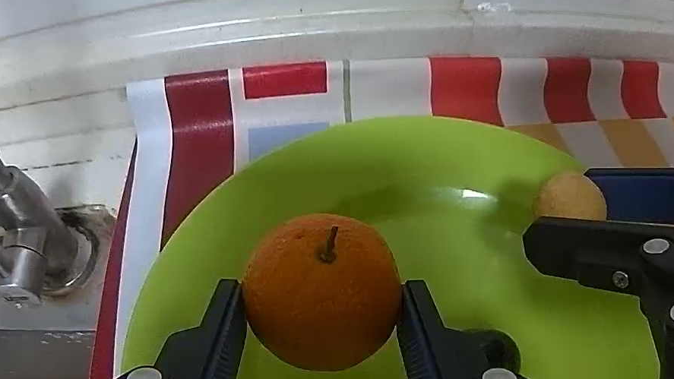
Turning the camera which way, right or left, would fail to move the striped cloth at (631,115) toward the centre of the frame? Left
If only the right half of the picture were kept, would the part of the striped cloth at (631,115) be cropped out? No
